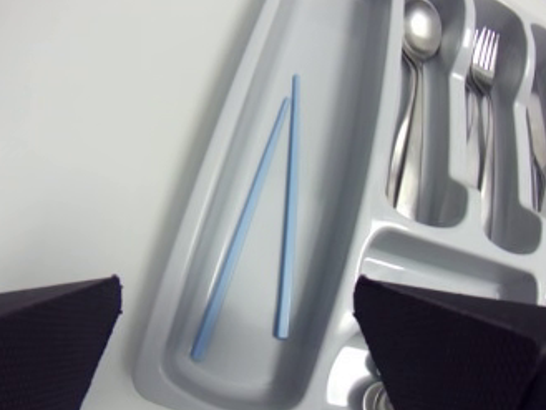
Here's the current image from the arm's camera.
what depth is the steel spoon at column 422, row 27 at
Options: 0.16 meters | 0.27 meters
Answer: 0.27 meters
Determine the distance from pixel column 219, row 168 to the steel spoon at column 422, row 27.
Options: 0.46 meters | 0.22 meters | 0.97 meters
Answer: 0.22 meters
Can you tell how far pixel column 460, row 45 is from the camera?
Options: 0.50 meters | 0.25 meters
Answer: 0.25 meters
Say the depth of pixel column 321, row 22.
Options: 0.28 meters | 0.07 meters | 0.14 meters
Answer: 0.28 meters
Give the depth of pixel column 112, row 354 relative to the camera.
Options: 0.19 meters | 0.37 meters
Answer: 0.19 meters
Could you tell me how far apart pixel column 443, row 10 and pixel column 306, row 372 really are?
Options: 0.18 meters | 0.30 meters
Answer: 0.30 meters
